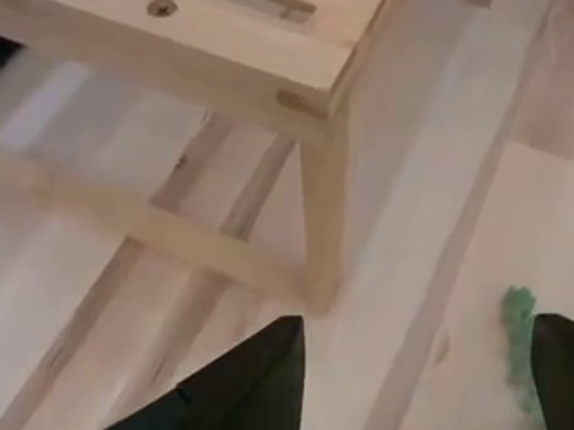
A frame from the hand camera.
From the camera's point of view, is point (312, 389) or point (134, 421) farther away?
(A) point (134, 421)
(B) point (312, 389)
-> B
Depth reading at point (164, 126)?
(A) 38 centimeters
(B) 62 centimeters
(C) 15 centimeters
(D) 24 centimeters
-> A
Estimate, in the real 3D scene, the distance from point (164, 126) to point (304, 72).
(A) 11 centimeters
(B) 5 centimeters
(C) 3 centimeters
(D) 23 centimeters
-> D
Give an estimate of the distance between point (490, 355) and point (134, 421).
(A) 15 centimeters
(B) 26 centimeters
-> B
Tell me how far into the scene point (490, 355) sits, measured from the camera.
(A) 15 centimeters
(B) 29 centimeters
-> B
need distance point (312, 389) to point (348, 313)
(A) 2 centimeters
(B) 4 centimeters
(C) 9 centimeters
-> B
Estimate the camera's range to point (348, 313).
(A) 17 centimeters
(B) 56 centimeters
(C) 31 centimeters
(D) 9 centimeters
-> C
